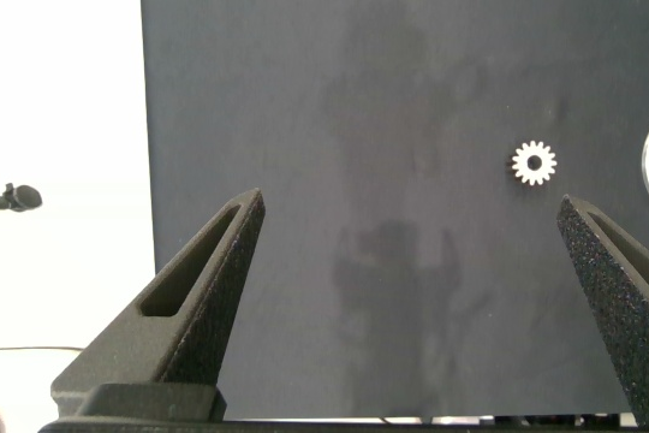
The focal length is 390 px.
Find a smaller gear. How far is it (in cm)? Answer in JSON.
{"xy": [535, 161], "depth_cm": 38.4}
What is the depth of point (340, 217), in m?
0.412
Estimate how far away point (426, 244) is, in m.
0.408
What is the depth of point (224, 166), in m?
0.417
